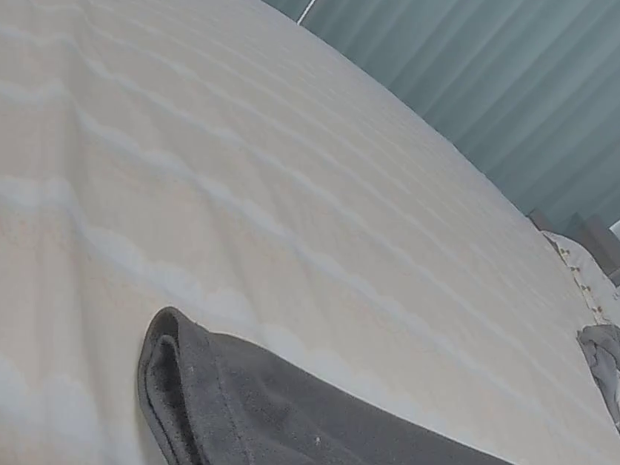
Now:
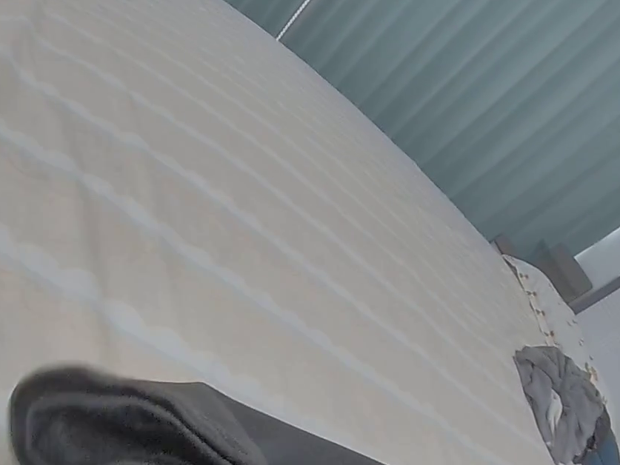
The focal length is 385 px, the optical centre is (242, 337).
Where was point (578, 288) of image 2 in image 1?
[617, 260]
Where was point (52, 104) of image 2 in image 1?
[137, 97]
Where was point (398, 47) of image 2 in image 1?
[419, 26]
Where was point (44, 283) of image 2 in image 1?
[195, 311]
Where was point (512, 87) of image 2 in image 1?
[536, 60]
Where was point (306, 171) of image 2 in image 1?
[379, 161]
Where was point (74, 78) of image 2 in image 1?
[147, 69]
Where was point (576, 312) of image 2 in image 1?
[617, 285]
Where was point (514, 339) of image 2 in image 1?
[573, 319]
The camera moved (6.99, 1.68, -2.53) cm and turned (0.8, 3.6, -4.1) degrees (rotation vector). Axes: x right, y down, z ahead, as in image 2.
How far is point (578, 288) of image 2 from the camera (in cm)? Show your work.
In image 1: (617, 260)
Lens distortion: too large to triangulate
Depth by eye: about 138.2 cm
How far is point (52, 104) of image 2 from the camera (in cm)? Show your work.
In image 1: (137, 97)
Lens distortion: too large to triangulate
Depth by eye: about 23.9 cm
